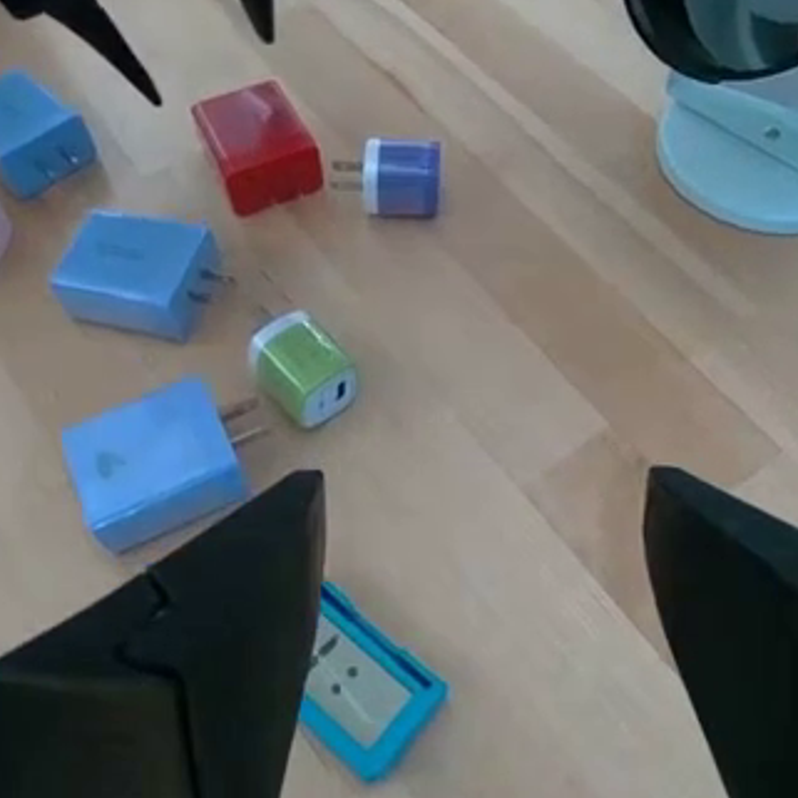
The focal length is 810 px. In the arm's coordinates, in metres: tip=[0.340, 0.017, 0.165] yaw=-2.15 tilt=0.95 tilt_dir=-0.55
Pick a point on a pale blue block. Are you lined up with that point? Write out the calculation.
Pale blue block: pixel (152, 458)
Spot straight below the gripper: (470, 737)
Offset right in the picture ≈ -0.110 m
Offset up in the picture ≈ 0.087 m
Picture right, in the arm's axes = (cos(yaw), sin(yaw)) = (cos(-2.15), sin(-2.15)) = (-0.547, -0.837)
Picture up, in the arm's axes = (-sin(yaw), cos(yaw)) = (0.837, -0.547)
Move = offset right · picture right + offset up · picture up = -0.110 · (-0.547, -0.837) + 0.087 · (0.837, -0.547) = (0.133, 0.044) m
Target = tip + move = (0.340, 0.017) + (0.133, 0.044) = (0.473, 0.061) m
Distance to move = √(0.133² + 0.044²) = 0.140 m
Lined up (within 0.02 m)? 0.140 ≥ 0.02, so no
